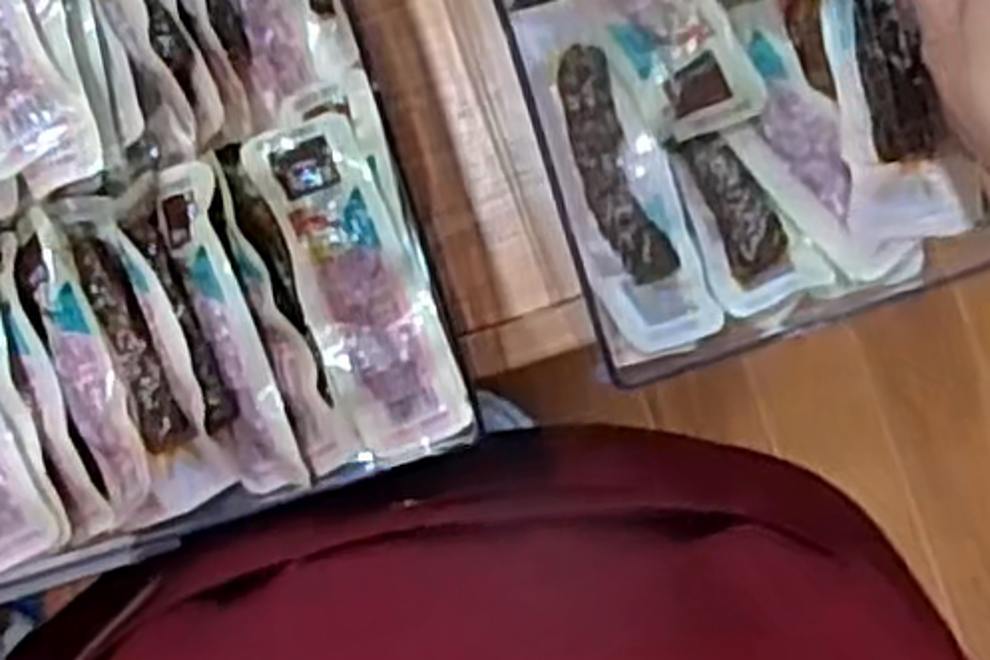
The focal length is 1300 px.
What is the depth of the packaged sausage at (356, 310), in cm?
45.2
